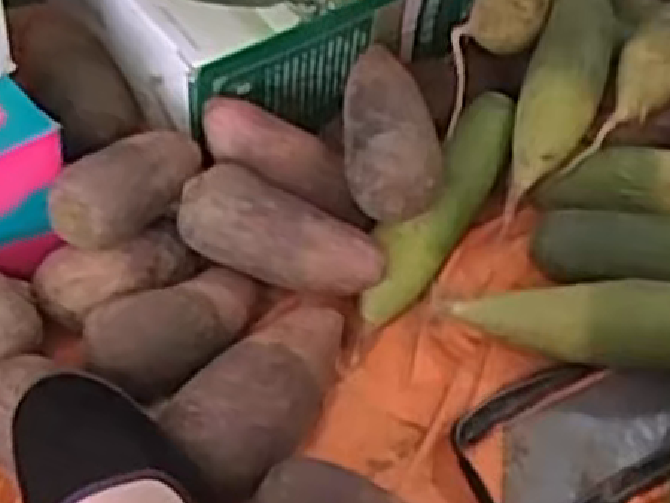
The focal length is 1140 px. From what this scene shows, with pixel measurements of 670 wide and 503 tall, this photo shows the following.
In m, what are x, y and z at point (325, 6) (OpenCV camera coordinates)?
(-0.007, -0.179, 0.828)

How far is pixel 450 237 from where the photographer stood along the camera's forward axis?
833mm

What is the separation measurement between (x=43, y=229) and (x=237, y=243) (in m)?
0.130

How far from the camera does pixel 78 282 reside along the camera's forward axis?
0.762 meters

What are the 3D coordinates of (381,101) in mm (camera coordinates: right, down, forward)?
(33, -105, 801)

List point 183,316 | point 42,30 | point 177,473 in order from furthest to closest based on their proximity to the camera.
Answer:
point 42,30 > point 183,316 > point 177,473

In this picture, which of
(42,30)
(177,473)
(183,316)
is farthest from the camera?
(42,30)

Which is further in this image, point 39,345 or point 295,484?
point 39,345

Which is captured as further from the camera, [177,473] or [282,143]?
[282,143]

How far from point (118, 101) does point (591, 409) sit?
41.5 cm

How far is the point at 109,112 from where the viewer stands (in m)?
0.856

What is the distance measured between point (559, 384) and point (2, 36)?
445 mm

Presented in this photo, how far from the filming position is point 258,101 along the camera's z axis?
2.764 feet

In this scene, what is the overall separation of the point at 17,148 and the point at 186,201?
0.392 ft

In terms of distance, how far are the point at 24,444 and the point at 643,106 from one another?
503 mm

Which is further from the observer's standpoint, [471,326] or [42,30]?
[42,30]

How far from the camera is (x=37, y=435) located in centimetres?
62.8

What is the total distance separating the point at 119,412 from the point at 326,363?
16.7 cm

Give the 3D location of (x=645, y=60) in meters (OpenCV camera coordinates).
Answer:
(0.231, -0.143, 0.854)

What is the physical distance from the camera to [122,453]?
0.638 meters

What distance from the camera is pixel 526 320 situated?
0.791 metres

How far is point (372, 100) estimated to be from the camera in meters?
0.803

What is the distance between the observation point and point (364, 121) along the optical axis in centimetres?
79.0
